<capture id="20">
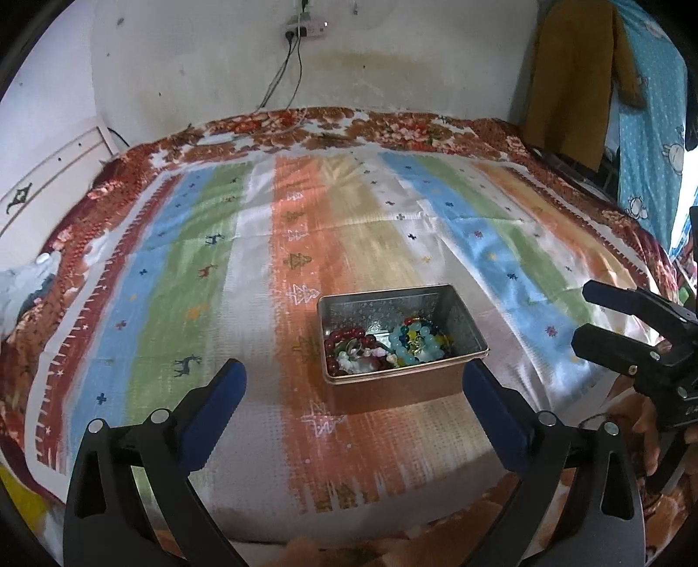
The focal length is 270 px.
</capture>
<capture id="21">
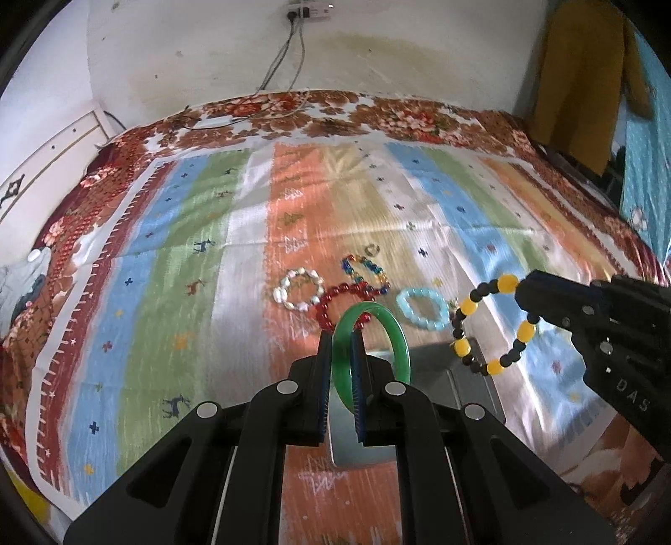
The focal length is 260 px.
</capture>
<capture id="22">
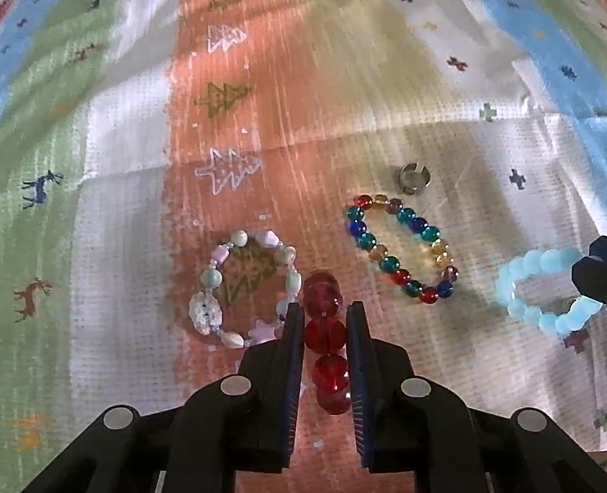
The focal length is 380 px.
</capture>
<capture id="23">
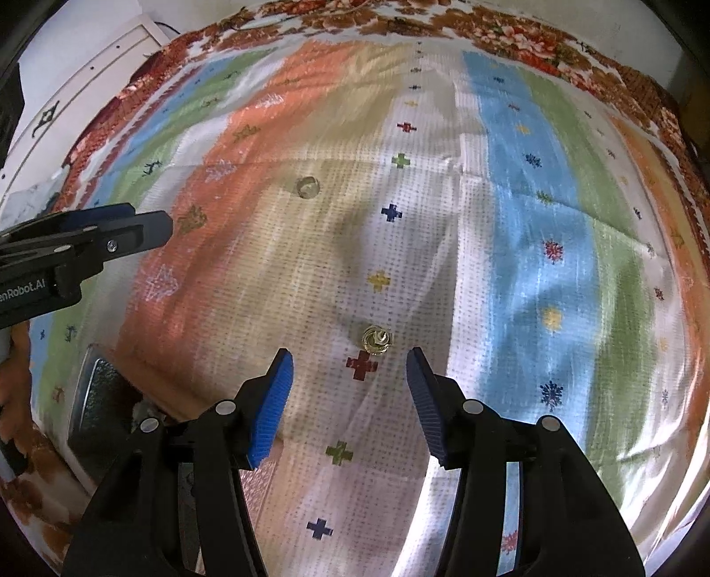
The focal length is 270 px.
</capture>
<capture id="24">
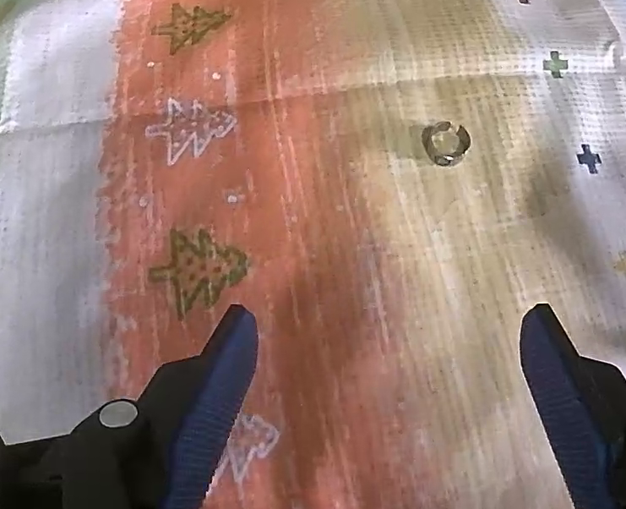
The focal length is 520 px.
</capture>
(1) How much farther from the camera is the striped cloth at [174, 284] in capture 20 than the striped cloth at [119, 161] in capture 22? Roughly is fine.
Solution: 96 mm
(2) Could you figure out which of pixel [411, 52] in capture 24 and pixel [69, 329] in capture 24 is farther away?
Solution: pixel [411, 52] in capture 24
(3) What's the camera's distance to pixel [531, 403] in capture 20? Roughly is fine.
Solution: roughly 226 mm
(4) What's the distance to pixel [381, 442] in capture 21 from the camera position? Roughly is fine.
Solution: roughly 61 mm
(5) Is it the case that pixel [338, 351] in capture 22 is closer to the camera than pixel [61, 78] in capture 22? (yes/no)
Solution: yes
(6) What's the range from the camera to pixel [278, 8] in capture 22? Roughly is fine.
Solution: roughly 301 mm
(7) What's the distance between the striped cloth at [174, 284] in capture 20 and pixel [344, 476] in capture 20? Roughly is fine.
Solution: roughly 335 mm
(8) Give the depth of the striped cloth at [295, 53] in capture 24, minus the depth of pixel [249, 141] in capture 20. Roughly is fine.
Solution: -535 mm
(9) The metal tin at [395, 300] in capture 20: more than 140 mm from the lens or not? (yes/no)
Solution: yes
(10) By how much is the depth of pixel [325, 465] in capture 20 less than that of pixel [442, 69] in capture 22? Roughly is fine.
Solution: 77 mm
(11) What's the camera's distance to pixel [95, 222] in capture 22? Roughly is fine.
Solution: roughly 214 mm
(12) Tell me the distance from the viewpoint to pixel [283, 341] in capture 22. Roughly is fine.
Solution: roughly 100 mm
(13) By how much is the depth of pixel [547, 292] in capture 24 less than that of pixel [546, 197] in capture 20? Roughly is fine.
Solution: 476 mm
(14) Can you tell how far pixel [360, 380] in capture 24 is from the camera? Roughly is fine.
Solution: roughly 194 mm
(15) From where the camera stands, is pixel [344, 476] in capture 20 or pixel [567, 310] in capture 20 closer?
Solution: pixel [344, 476] in capture 20
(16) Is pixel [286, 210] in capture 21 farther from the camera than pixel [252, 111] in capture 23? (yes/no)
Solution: yes
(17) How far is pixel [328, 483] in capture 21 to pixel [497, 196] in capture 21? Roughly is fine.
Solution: roughly 667 mm
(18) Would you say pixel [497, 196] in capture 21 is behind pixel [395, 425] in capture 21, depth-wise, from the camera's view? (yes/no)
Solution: yes
